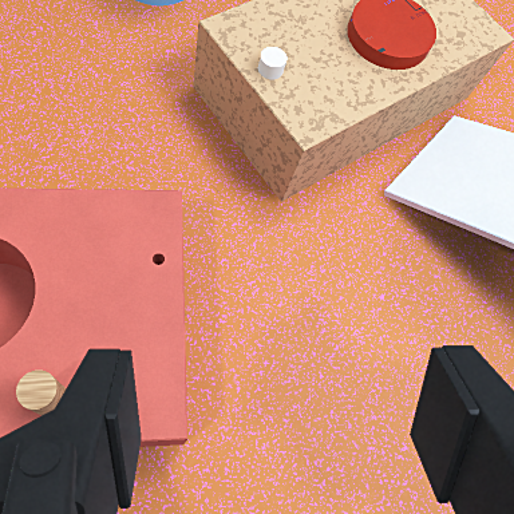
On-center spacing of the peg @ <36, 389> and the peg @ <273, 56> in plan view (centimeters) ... 17cm
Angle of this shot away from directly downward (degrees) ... 25 deg
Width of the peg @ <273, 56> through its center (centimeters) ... 1cm
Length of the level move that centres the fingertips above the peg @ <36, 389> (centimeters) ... 6cm
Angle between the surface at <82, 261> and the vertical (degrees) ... 90 deg
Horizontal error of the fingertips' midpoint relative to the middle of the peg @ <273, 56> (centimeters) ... 16cm
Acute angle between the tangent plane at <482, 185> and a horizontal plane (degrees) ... 25 deg
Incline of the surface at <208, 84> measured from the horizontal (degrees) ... 90 deg
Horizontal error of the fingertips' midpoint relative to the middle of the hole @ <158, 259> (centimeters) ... 7cm
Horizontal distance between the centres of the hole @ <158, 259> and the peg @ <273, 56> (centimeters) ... 10cm
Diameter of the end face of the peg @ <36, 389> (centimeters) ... 1cm
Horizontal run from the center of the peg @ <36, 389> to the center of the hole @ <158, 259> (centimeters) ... 6cm
